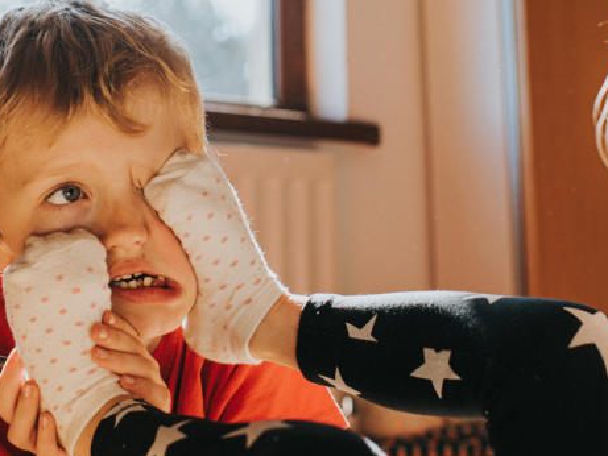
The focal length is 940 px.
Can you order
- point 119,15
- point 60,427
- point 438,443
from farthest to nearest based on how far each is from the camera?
1. point 438,443
2. point 119,15
3. point 60,427

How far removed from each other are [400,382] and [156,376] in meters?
0.16

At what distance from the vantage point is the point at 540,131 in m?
1.38

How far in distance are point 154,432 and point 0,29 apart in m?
0.36

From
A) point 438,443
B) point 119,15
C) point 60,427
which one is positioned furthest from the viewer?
point 438,443

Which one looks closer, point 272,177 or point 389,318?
point 389,318

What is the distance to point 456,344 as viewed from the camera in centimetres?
59

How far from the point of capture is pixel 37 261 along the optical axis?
1.98 ft

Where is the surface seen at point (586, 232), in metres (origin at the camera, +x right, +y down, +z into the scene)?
(0.41, 0.01, 1.38)

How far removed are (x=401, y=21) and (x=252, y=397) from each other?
1039 mm

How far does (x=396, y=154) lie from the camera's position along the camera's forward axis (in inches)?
64.0

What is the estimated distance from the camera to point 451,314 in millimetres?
612

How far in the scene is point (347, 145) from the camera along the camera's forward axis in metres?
1.59

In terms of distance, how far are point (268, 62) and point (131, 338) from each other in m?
1.11

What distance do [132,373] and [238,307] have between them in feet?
0.33

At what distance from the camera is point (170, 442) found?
488 millimetres

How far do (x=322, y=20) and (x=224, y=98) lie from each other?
0.72ft

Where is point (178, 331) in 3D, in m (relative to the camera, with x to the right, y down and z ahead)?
(-0.11, 0.09, 0.80)

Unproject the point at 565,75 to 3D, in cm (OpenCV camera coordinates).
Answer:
(39, -23, 139)

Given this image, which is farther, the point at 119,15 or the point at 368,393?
the point at 119,15

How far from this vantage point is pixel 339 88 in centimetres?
159

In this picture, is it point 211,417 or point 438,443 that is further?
point 438,443

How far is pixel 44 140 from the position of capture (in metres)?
0.65
